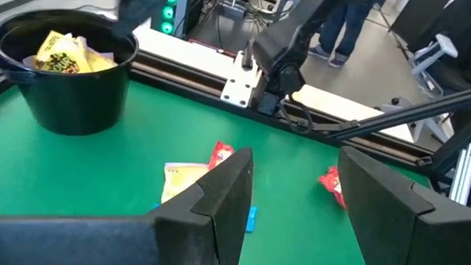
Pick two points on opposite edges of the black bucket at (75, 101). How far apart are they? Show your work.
Actual size: about 16.9 cm
Edges: (66, 9), (66, 134)
Apparent size = 134 - 9 = 125 px
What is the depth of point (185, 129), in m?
0.442
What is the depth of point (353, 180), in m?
0.091
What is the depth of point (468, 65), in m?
1.975
